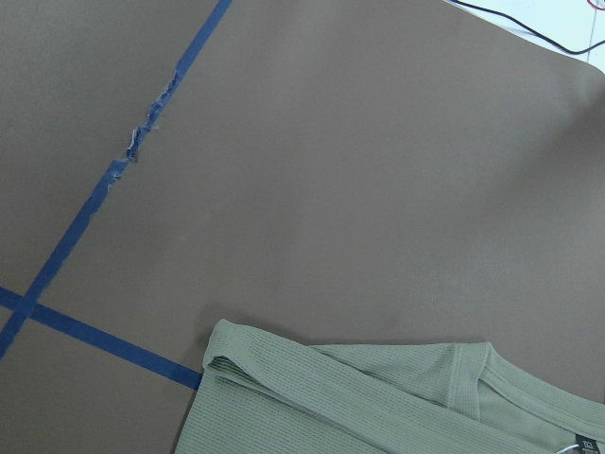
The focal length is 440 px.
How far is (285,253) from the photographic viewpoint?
12.28 inches

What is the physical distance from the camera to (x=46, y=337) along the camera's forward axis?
10.53 inches

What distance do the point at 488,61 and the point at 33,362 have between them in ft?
1.42

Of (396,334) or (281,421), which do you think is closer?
(281,421)

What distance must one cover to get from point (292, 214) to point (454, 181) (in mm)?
138

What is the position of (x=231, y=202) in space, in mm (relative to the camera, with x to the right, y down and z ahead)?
(-52, -19, 317)

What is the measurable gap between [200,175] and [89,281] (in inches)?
4.06

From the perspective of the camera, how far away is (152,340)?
0.911 feet

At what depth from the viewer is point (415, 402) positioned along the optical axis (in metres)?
0.29

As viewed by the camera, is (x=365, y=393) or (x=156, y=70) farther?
(x=156, y=70)

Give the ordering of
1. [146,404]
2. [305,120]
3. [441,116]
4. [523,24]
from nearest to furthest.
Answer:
[146,404] < [305,120] < [441,116] < [523,24]

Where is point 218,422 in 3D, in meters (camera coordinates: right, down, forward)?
(-0.052, 0.118, 0.269)

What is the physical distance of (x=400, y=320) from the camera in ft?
1.02

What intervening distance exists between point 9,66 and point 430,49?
0.34m

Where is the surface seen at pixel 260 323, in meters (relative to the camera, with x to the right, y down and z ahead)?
(-0.028, 0.062, 0.294)

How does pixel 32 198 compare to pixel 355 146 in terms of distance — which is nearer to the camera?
pixel 32 198

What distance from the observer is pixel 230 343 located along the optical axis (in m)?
0.28

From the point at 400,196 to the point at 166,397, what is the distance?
0.716ft

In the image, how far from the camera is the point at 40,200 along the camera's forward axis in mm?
293

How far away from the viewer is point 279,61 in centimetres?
36.5

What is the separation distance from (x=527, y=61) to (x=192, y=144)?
32.4cm

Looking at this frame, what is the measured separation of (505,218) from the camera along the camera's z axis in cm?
35.4

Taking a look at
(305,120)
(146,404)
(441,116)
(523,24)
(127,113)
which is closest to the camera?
(146,404)
